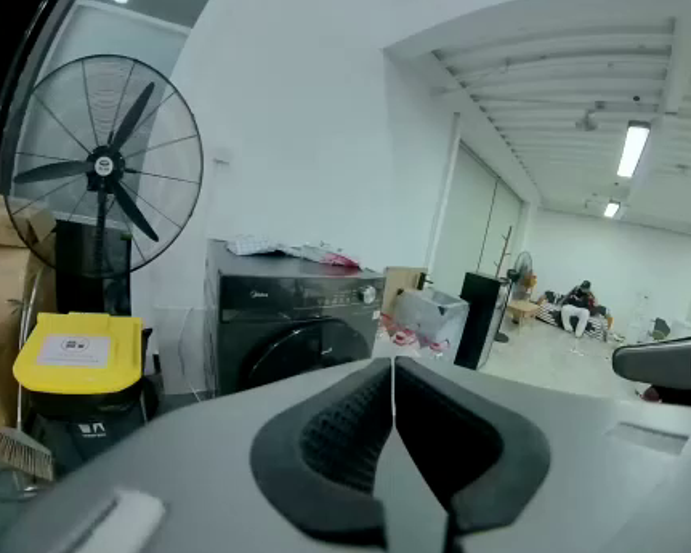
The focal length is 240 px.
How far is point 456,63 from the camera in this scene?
1430 mm

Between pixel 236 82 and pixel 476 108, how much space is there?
230.5cm

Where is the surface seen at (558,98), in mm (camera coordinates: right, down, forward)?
(1832, -1543, 1246)

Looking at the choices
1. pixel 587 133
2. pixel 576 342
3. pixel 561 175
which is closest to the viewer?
pixel 587 133

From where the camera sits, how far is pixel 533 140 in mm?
2119

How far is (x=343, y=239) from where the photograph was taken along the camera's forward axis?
1.642 m

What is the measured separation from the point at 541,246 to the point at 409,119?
15.404ft

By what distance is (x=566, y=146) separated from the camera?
1883 mm

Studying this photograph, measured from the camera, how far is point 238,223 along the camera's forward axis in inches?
48.71

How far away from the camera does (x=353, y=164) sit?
149.6cm

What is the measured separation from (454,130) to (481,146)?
0.785 m

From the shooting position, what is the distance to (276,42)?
95.0 cm

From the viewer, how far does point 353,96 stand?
1313mm

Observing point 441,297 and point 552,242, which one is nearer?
point 441,297

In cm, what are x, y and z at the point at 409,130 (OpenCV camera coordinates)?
(48.2, -116.7, 166.2)

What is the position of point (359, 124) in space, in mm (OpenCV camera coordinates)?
(65, -1005, 1412)

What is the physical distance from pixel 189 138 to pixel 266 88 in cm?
52.9

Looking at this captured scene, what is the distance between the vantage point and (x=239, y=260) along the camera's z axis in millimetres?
750

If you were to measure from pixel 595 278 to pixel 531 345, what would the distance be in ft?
8.429

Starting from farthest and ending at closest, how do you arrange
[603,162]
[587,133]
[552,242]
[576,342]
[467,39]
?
[552,242] > [576,342] > [603,162] > [587,133] > [467,39]

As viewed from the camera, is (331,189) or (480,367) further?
(480,367)

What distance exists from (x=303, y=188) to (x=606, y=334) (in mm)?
5740

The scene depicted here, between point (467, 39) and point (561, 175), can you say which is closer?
point (467, 39)
